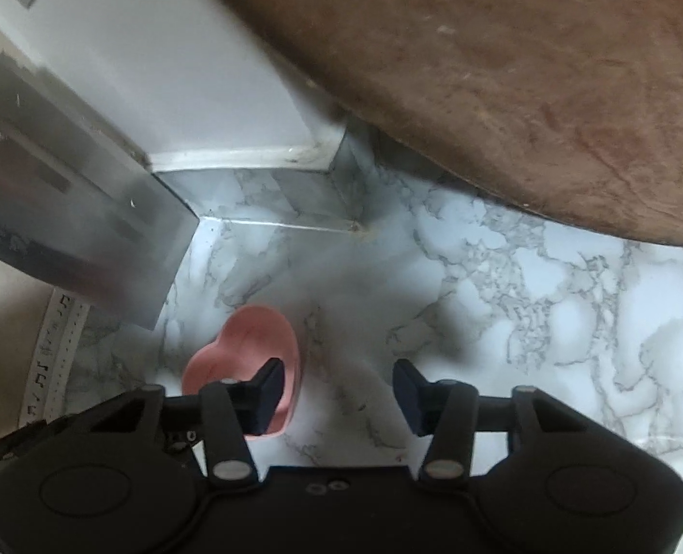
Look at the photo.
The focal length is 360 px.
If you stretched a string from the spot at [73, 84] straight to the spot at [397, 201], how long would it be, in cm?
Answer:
Best guess: 21 centimeters.
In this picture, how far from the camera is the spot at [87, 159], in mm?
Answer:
That's 165 millimeters.
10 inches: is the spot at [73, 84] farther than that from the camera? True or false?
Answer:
False.
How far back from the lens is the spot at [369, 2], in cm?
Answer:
Close to 8 centimeters.
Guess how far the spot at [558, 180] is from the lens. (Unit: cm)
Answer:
Close to 13 centimeters.
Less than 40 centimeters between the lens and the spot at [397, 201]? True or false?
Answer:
True.
